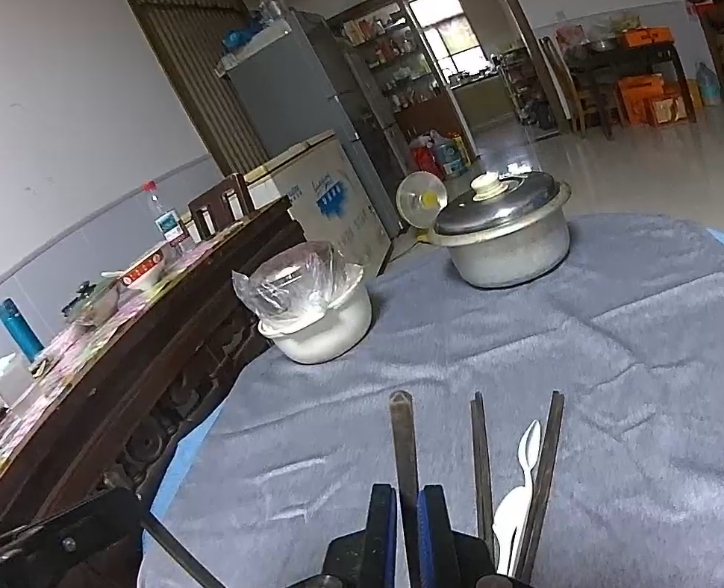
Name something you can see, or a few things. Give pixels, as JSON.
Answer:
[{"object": "dark chopstick", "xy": [404, 448]}]

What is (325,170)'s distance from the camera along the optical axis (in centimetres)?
242.7

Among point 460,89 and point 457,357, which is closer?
point 457,357

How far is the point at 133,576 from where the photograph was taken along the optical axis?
0.491m

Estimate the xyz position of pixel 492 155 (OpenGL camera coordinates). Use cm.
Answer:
(125.5, 141.9, -432.2)

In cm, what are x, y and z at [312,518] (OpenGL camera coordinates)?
(-5.2, -21.6, -40.6)

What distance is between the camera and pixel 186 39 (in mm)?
2692

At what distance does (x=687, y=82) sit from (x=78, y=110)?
171.72 inches

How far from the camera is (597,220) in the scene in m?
0.684

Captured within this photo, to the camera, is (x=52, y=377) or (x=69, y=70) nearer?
(x=52, y=377)

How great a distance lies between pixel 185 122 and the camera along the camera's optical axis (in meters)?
2.501

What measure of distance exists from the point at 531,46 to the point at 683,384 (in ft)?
15.239

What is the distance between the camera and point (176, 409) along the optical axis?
68.4 centimetres

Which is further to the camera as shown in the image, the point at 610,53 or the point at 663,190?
the point at 610,53

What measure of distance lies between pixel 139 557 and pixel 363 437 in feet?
1.260

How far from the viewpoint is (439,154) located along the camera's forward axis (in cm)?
425.5

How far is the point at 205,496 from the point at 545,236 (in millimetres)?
559

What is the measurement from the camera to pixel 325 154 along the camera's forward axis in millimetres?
2510
